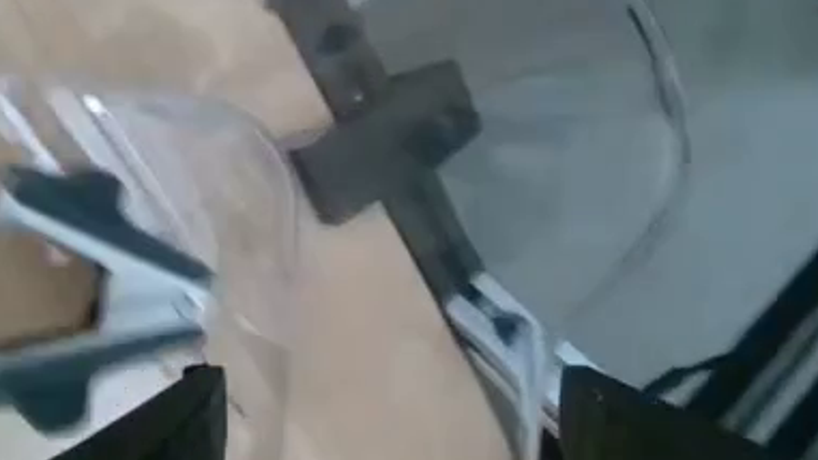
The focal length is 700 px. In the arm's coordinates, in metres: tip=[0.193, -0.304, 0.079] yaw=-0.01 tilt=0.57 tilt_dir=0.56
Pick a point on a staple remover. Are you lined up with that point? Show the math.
Staple remover: pixel (142, 293)
Going straight down, the gripper lands at: (218, 338)
Gap right in the picture ≈ -0.023 m
Gap up in the picture ≈ 0.014 m
Picture right, in the arm's axes = (cos(yaw), sin(yaw)) = (cos(-0.01), sin(-0.01)) = (1.000, -0.010)
Picture up, in the arm's axes = (-sin(yaw), cos(yaw)) = (0.010, 1.000)
Move = gap right × picture right + gap up × picture up = -0.023 × (1.000, -0.010) + 0.014 × (0.010, 1.000) = (-0.023, 0.014) m
Target = tip + move = (0.193, -0.304) + (-0.023, 0.014) = (0.170, -0.290) m
Distance to move = √((-0.023)² + 0.014²) = 0.027 m
Lined up (within 0.02 m)? 0.027 ≥ 0.02, so no
